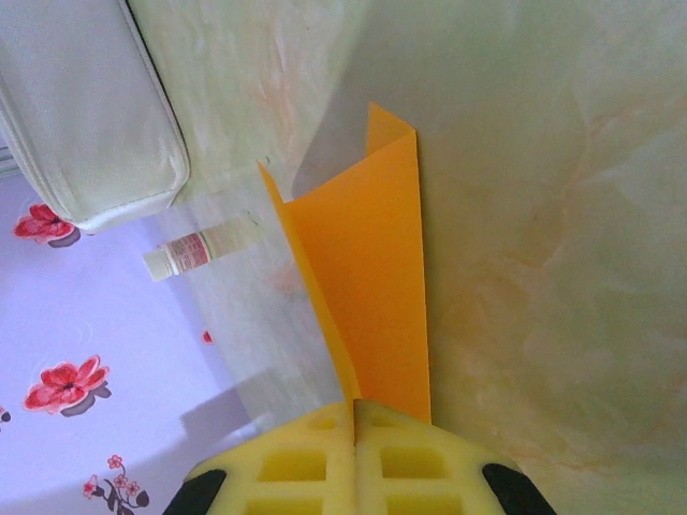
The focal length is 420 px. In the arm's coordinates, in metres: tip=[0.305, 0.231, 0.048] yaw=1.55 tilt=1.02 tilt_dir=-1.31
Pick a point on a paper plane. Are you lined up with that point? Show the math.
Paper plane: at (376, 290)
Where the gripper would land, going straight down: (469, 349)
Gap right in the picture: about -0.026 m
Gap up in the picture: about 0.006 m
Picture right, in the arm's axes = (cos(yaw), sin(yaw)) = (cos(1.55), sin(1.55)) = (0.021, 1.000)
Picture up, in the arm's axes = (-sin(yaw), cos(yaw)) = (-1.000, 0.021)
Move = gap right * picture right + gap up * picture up = -0.026 * (0.021, 1.000) + 0.006 * (-1.000, 0.021) = (-0.007, -0.026) m
New position = tip + move = (0.305, 0.231) + (-0.007, -0.026) = (0.298, 0.205) m
Distance to move = sqrt((-0.007)^2 + (-0.026)^2) = 0.027 m
Lined up (within 0.02 m)? 0.027 >= 0.02, so no
